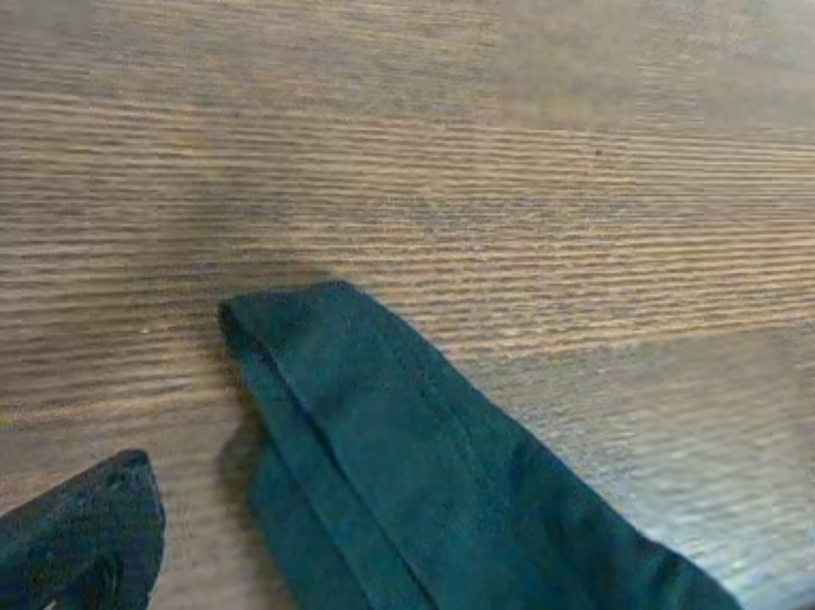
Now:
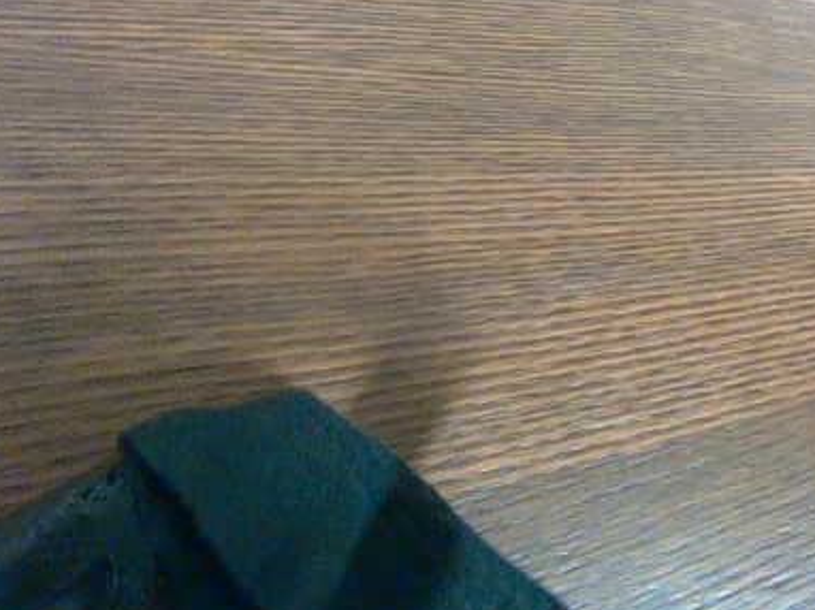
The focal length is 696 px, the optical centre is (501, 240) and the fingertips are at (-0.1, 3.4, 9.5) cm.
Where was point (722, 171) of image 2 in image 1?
[714, 141]
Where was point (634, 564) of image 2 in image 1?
[610, 425]
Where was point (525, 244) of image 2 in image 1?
[550, 184]
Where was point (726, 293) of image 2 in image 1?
[705, 237]
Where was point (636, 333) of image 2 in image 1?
[630, 260]
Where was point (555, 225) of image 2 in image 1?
[575, 171]
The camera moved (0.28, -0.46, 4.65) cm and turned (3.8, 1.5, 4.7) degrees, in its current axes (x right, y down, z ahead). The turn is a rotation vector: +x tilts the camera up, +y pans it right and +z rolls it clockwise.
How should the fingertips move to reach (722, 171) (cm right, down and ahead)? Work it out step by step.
In image 1: (714, 141)
Lens distortion: small
Without the rotation = (714, 141) rotated by (-3.8, -1.5, -4.7) degrees = (686, 172)
Parallax in x = 686 − 722 = -36 px
Pixels from centre = 686 − 501 = 185 px
Depth = (focal length × move right − pixels from centre × move ahead) / parallax = (696 × 0.28 − 185 × 4.65) / (-36) = (194.88 − 860.25) / (-36) = -665.37 / (-36) = 18.5 cm
Right of the camera = (x − centre x) × depth / focal length = (722 − 501) × 18.5 / 696 = 5.9 cm
Down from the camera = (y − centre y) × depth / focal length = (171 − 240) × 18.5 / 696 = -1.8 cm
Offset = (right, down, depth) − fingertips = (5.9, -1.8, 18.5) − (-0.1, 3.4, 9.5) = (6.0, -5.2, 9.0) cm
Would closing now pinch that exact spot? no
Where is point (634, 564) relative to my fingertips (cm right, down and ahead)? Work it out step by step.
In image 1: (610, 425)
Lens distortion: small
Without the rotation = (610, 425) rotated by (-3.8, -1.5, -4.7) degrees = (610, 465)
Parallax in y = 465 − 564 = -99 px
Pixels from centre = 465 − 240 = 225 px
Depth = (focal length × move down − pixels from centre × move ahead) / parallax = (696 × (-0.46) − 225 × 4.65) / (-99) = (-320.16 − 1046.25) / (-99) = -1366.41 / (-99) = 13.8 cm
Right of the camera = (x − centre x) × depth / focal length = (634 − 501) × 13.8 / 696 = 2.6 cm
Down from the camera = (y − centre y) × depth / focal length = (564 − 240) × 13.8 / 696 = 6.4 cm
Offset = (right, down, depth) − fingertips = (2.6, 6.4, 13.8) − (-0.1, 3.4, 9.5) = (2.7, 3.0, 4.3) cm
Would closing now pinch that exact spot? no
